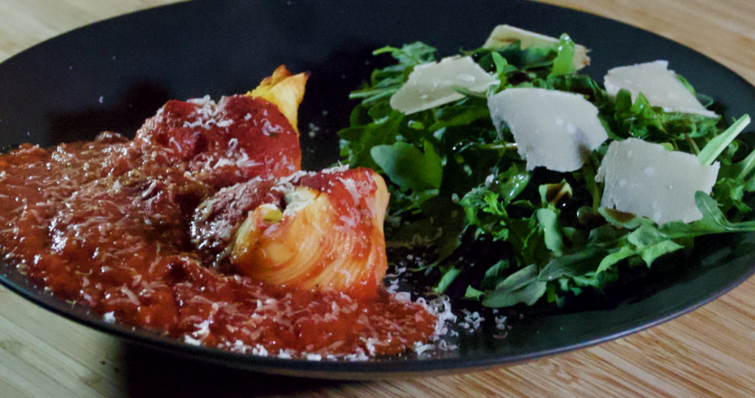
Wider than 0.03 m? I mean the green leaf at 409,165. Yes or no? Answer: No.
How long does the shaved parmesan flake at 654,180 measure from end to end? Answer: Approximately 0.036 m.
Depth estimate for the shaved parmesan flake at 654,180, please. Answer: Approximately 0.313 m.
How far from the camera would you say the green leaf at 409,165 is? Answer: Approximately 0.357 m.
